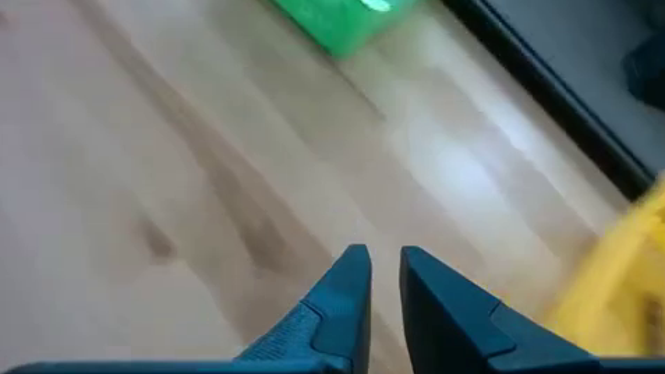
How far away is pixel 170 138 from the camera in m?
0.23

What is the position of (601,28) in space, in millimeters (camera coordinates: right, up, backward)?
(1303, 767, -2142)

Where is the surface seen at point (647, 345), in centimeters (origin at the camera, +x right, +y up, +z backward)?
(18.6, -9.4, -25.8)

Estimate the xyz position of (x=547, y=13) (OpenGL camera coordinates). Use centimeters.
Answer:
(98.7, 79.8, -204.9)

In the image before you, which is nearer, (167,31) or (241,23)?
(167,31)

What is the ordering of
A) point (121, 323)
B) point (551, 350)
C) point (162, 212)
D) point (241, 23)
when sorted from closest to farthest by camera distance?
point (551, 350)
point (121, 323)
point (162, 212)
point (241, 23)

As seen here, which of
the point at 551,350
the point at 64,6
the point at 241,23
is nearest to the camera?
the point at 551,350

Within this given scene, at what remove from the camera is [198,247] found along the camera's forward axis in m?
0.21

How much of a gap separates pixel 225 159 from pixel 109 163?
0.05 metres

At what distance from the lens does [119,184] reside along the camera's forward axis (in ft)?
0.68

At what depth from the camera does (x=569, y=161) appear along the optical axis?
31.8 centimetres

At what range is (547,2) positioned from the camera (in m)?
2.10

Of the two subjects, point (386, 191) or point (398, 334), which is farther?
point (386, 191)

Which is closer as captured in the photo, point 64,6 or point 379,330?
point 379,330

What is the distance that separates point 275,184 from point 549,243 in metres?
0.17

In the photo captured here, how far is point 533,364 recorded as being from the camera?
0.06 m

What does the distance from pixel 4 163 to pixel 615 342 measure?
322mm

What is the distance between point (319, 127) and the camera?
260 mm

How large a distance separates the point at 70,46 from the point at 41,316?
135mm

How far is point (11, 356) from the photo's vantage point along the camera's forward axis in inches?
6.52

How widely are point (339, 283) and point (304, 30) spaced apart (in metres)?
0.24

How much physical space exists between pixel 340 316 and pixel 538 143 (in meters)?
0.29

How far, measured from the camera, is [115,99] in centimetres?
22.7
